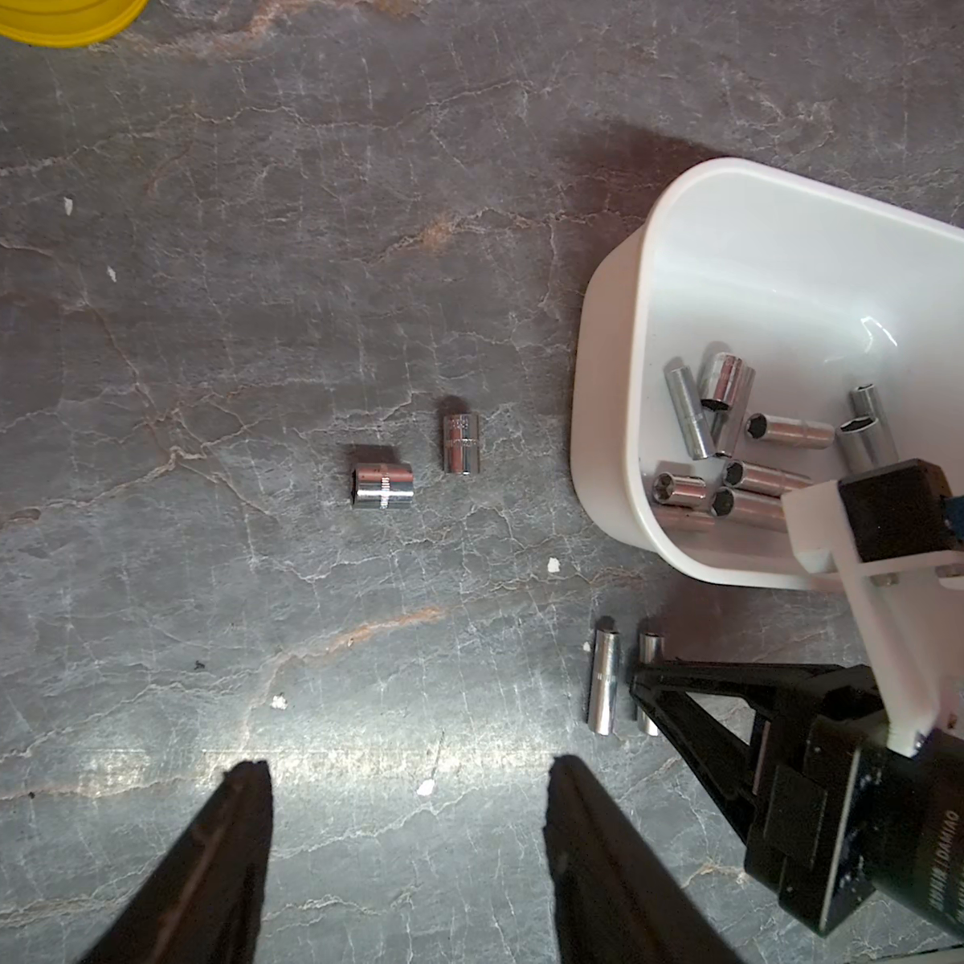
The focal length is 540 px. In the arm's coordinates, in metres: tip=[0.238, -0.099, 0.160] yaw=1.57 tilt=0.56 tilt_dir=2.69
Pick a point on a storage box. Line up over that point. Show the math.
Storage box: at (610, 349)
Going straight down, the gripper lands at: (318, 609)
Gap right in the picture: about 0.121 m
Gap up in the picture: about 0.107 m
Picture right, in the arm's axes = (cos(yaw), sin(yaw)) = (cos(1.57), sin(1.57)) = (0.001, 1.000)
Picture up, in the arm's axes = (-sin(yaw), cos(yaw)) = (-1.000, 0.001)
Move = gap right * picture right + gap up * picture up = 0.121 * (0.001, 1.000) + 0.107 * (-1.000, 0.001) = (-0.107, 0.121) m
Goal = tip + move = (0.238, -0.099) + (-0.107, 0.121) = (0.131, 0.022) m
Distance to move = sqrt((-0.107)^2 + 0.121^2) = 0.162 m
Lined up already (within 0.02 m)? 0.162 >= 0.02, so no
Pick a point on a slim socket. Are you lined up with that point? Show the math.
Slim socket: at (647, 647)
Going straight down, the gripper lands at: (318, 609)
Gap right in the picture: about 0.172 m
Gap up in the picture: about -0.027 m
Picture right, in the arm's axes = (cos(yaw), sin(yaw)) = (cos(1.57), sin(1.57)) = (0.001, 1.000)
Picture up, in the arm's axes = (-sin(yaw), cos(yaw)) = (-1.000, 0.001)
Move = gap right * picture right + gap up * picture up = 0.172 * (0.001, 1.000) + (-0.027) * (-1.000, 0.001) = (0.027, 0.172) m
Goal = tip + move = (0.238, -0.099) + (0.027, 0.172) = (0.265, 0.073) m
Distance to move = sqrt(0.027^2 + 0.172^2) = 0.174 m
Lined up (within 0.02 m)? 0.174 >= 0.02, so no
